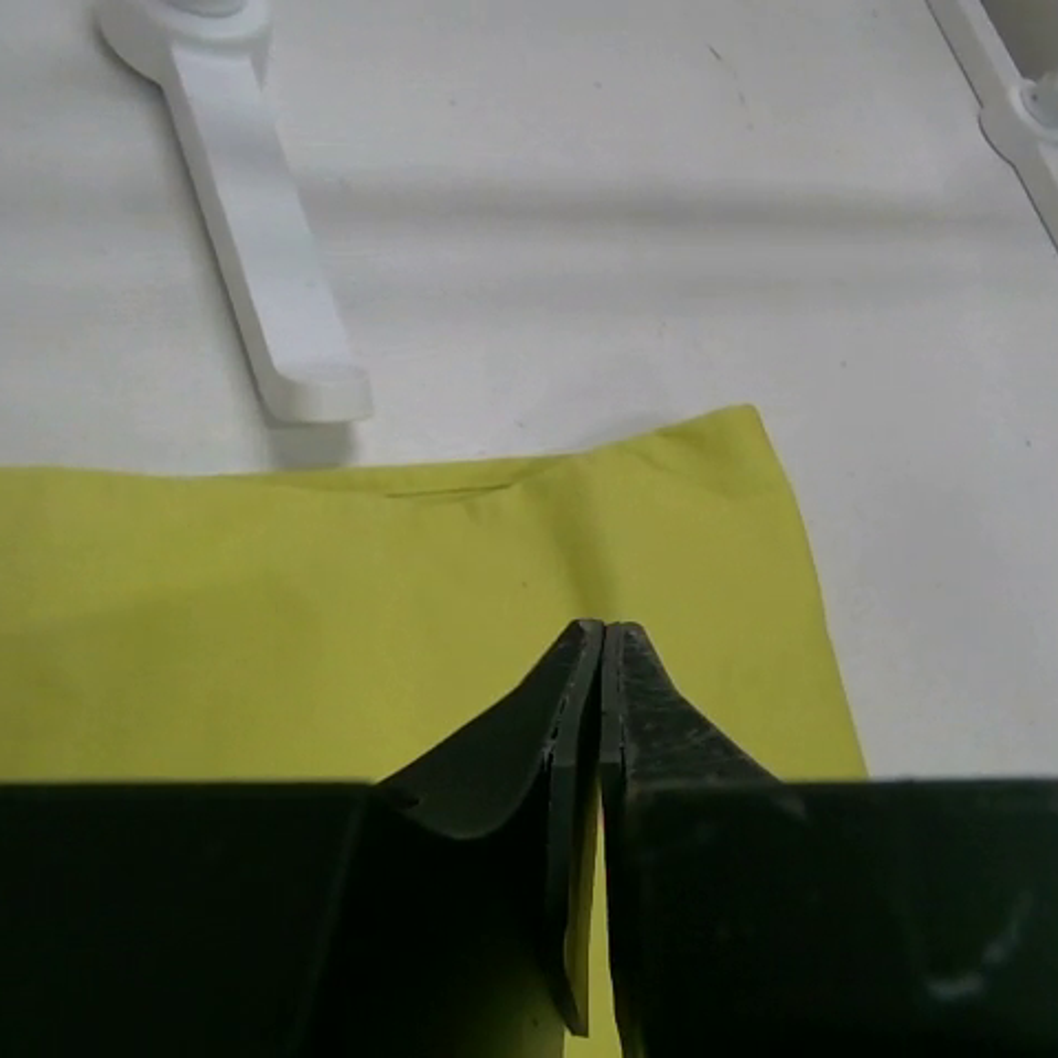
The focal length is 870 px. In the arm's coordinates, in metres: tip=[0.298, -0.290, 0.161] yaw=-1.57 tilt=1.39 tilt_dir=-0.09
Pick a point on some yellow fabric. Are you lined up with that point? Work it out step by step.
Yellow fabric: at (272, 627)
Spot straight below the gripper: (421, 793)
Offset right in the image ≈ -0.052 m
Offset up in the image ≈ 0.038 m
Image right, in the arm's axes = (cos(yaw), sin(yaw)) = (cos(-1.57), sin(-1.57)) = (0.001, -1.000)
Image up, in the arm's axes = (-sin(yaw), cos(yaw)) = (1.000, 0.001)
Move = offset right × image right + offset up × image up = -0.052 × (0.001, -1.000) + 0.038 × (1.000, 0.001) = (0.038, 0.052) m
New position = tip + move = (0.298, -0.290) + (0.038, 0.052) = (0.336, -0.238) m
Length of the move = √(0.038² + 0.052²) = 0.064 m
Lined up (within 0.02 m)? 0.064 ≥ 0.02, so no
